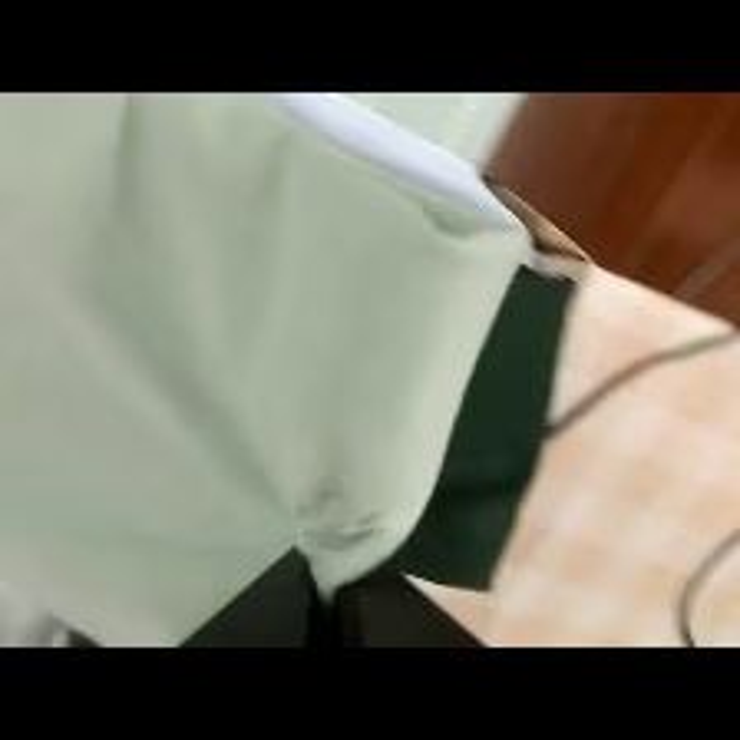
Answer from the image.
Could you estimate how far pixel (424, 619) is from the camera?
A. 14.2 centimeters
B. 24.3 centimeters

A

